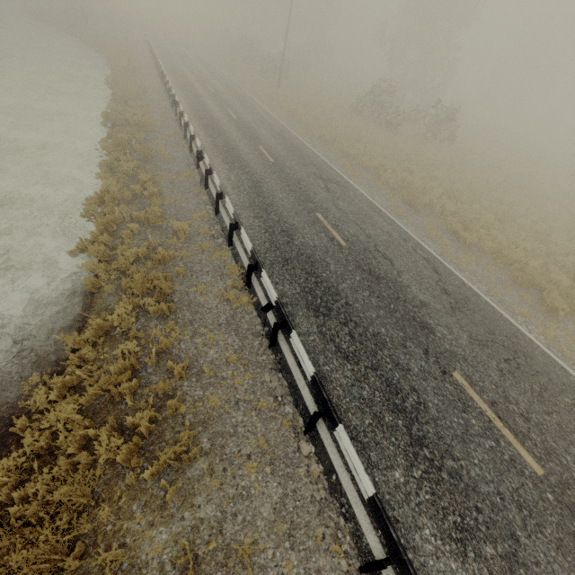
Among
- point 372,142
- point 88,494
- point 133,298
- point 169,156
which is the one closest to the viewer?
point 88,494

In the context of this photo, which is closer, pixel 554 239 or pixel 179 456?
pixel 179 456

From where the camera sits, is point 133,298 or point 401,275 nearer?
point 133,298

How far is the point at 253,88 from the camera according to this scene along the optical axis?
98.4 ft

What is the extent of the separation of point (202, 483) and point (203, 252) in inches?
242

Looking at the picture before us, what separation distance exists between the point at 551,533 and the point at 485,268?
8.70m

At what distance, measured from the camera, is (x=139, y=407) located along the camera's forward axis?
533 cm

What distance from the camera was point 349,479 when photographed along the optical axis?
4906mm

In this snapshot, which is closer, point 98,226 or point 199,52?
point 98,226

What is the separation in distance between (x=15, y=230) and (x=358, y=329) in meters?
10.8

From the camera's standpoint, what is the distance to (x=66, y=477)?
14.0 feet

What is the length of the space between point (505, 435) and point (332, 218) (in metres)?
8.41

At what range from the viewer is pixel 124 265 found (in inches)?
303

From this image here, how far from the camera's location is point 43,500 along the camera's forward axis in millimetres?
4109

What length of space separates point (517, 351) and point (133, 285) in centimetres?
1040

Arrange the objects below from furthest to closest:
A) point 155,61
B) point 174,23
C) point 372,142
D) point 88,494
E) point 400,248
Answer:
point 174,23 > point 155,61 > point 372,142 > point 400,248 > point 88,494

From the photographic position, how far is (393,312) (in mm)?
8000

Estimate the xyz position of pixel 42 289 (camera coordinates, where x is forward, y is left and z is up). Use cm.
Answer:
(735, 626, -6)

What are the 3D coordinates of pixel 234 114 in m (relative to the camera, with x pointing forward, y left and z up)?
(20.12, 3.74, 12.11)
